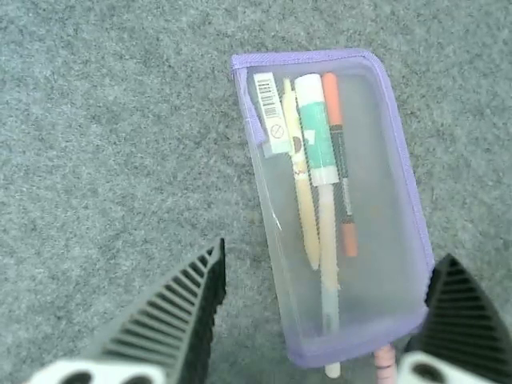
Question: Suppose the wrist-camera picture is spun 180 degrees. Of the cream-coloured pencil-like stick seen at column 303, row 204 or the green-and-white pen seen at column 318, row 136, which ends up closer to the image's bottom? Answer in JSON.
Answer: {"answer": "the green-and-white pen"}

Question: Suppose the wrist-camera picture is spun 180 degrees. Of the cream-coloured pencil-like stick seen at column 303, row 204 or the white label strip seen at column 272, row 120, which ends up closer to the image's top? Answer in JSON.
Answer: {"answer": "the cream-coloured pencil-like stick"}

